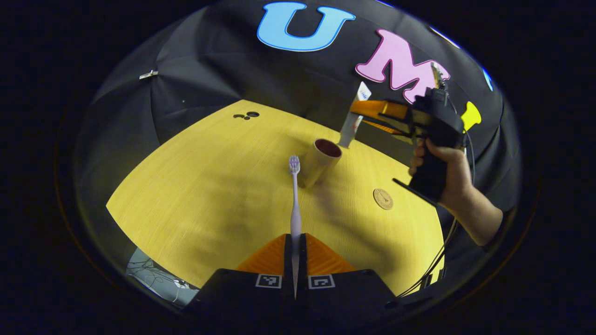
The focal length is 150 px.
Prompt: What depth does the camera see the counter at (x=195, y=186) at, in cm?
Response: About 26.4 cm

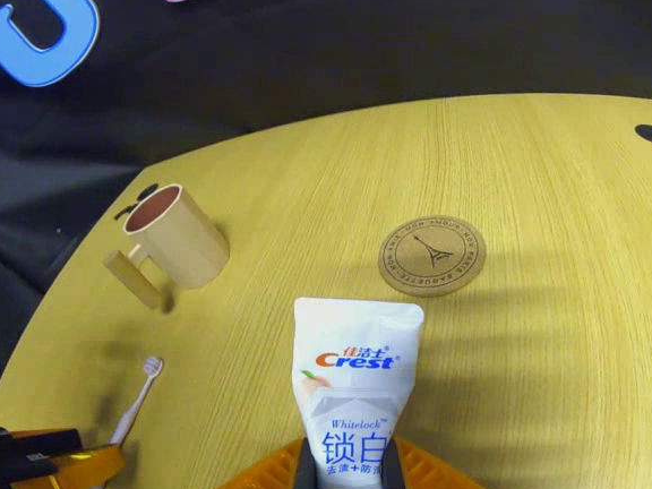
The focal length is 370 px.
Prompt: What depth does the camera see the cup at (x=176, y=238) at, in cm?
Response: About 35.7 cm

